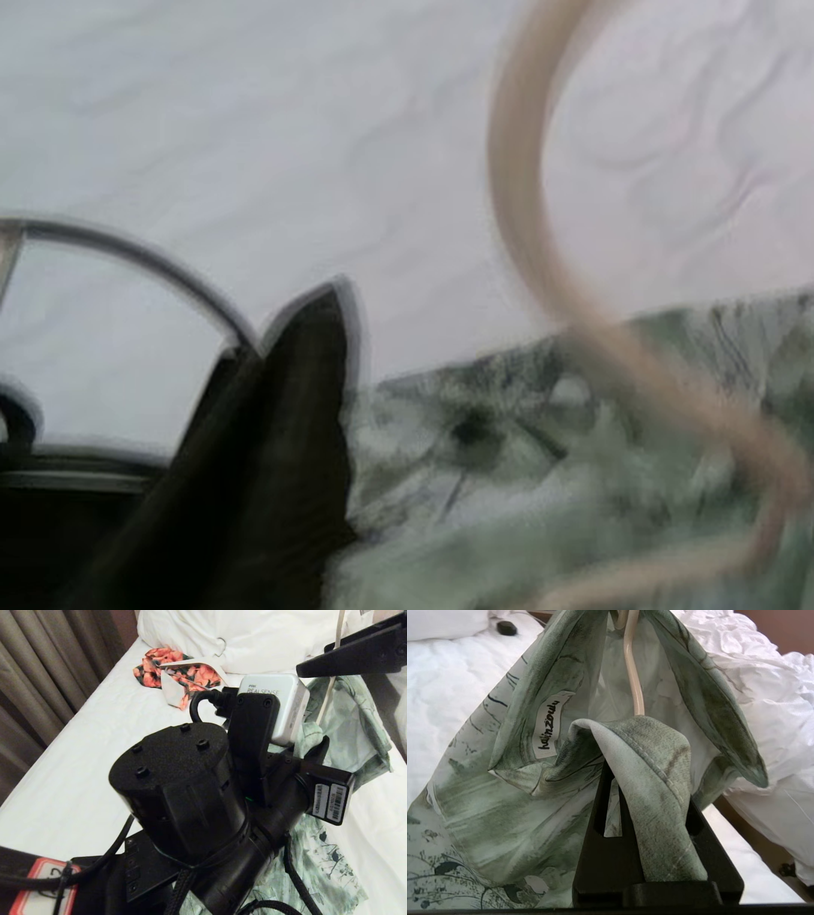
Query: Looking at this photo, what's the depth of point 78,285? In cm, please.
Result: 66.0 cm
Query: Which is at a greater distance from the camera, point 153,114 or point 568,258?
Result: point 153,114
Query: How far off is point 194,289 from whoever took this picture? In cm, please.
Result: 62.6 cm
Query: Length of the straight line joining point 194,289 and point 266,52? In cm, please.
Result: 17.2 cm
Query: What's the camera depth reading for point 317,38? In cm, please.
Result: 68.0 cm
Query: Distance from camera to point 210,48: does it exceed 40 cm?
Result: yes
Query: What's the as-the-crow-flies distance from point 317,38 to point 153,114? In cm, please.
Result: 11.7 cm
